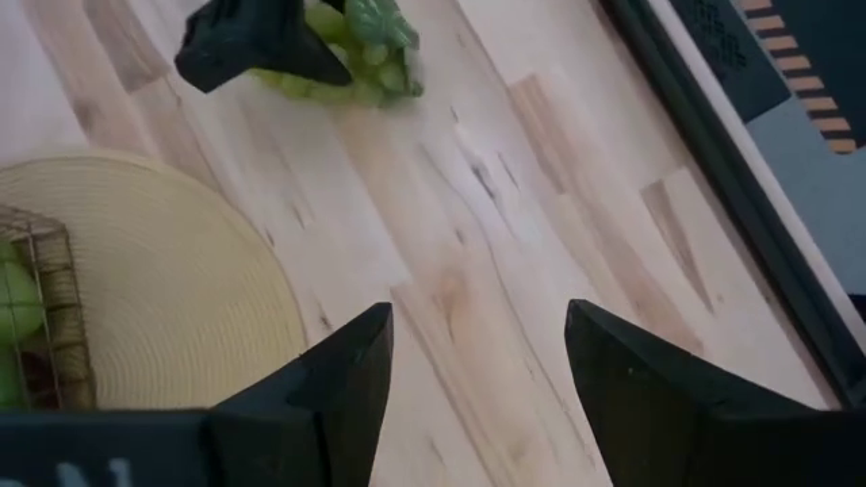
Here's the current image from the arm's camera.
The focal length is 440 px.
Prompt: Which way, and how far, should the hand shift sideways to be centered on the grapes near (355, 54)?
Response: 7 cm left

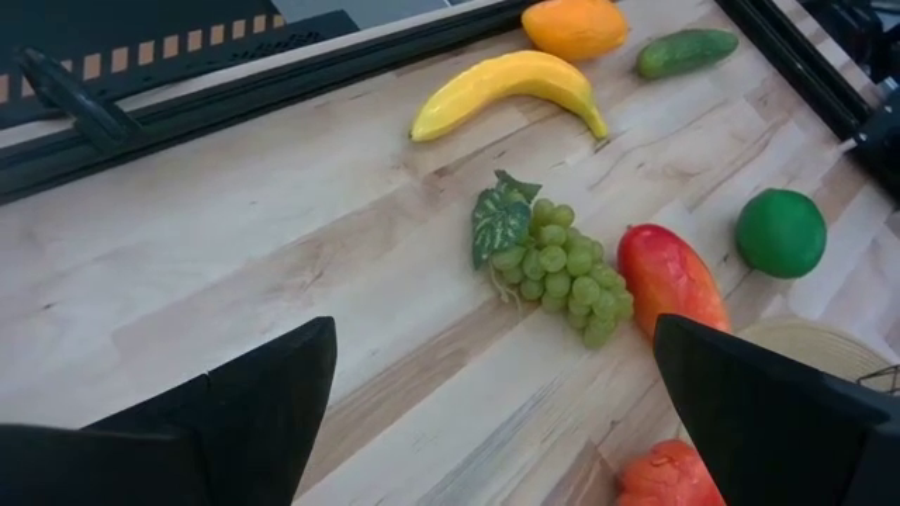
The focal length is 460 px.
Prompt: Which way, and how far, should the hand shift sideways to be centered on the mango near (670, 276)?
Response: 15 cm right

